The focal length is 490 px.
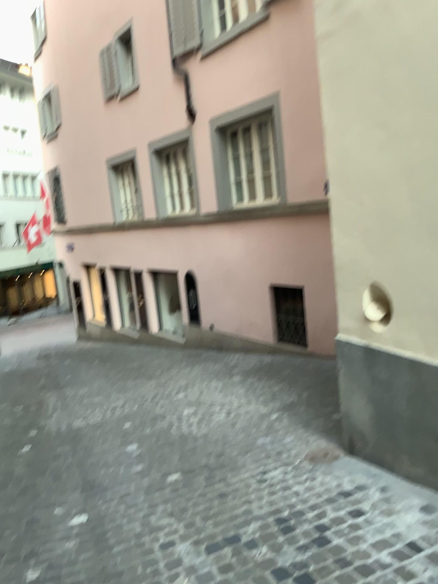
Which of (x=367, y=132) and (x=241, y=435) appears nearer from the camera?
(x=367, y=132)

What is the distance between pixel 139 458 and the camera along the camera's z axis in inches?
164

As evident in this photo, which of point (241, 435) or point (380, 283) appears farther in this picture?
point (241, 435)

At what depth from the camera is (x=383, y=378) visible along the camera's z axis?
3162 millimetres

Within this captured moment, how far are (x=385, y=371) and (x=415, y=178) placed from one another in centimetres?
123

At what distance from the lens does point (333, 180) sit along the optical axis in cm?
329

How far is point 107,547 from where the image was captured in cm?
288

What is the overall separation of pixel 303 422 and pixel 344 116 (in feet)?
8.47

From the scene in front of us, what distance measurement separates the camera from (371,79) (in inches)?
112

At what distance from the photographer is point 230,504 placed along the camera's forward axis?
123 inches

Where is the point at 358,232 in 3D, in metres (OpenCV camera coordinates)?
(0.90, -0.37, 3.17)

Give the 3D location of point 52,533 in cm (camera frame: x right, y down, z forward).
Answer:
(-108, 157, 314)

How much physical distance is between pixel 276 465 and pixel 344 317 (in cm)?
120

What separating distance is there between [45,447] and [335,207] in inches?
141

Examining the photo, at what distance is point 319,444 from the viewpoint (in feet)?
12.4

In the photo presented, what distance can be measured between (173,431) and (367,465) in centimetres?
197

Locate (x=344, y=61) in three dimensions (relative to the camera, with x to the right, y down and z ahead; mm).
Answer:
(771, -1415, 3016)

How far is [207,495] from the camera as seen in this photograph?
330cm

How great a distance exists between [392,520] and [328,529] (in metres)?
0.35

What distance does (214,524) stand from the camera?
115 inches
